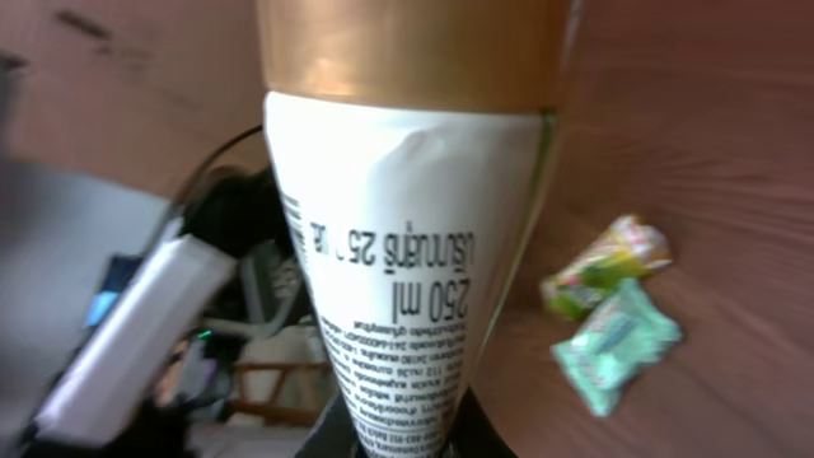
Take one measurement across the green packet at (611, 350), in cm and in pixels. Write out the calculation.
Real size ≈ 12.2 cm
Edge pixels: (574, 386), (655, 309)
Size in pixels = sqrt((655 - 574)^2 + (386 - 309)^2) = 112 px
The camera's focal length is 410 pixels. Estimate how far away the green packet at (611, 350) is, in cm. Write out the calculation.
Depth = focal length * real size / size in pixels = 410 * 12.2 / 112 = 44.7 cm
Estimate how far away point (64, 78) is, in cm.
68.3
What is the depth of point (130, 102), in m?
0.724
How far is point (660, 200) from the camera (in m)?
0.466
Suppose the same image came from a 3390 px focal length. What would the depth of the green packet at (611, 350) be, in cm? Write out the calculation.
Depth = focal length * real size / size in pixels = 3390 * 12.2 / 112 = 369.3 cm
